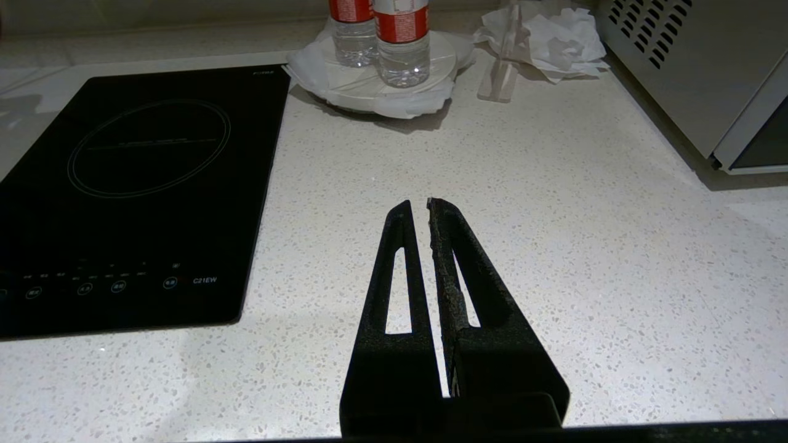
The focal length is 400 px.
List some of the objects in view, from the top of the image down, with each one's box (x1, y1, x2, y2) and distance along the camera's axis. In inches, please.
1. crumpled white tissue: [474, 0, 609, 83]; 21.3 in
2. clear plastic water bottle: [374, 0, 430, 88]; 17.8 in
3. clear plastic water bottle: [329, 0, 377, 67]; 20.0 in
4. silver microwave oven: [597, 0, 788, 174]; 15.1 in
5. crumpled white tissue: [285, 26, 474, 119]; 20.5 in
6. white plate: [320, 32, 457, 112]; 19.6 in
7. black induction cooktop: [0, 65, 289, 339]; 16.5 in

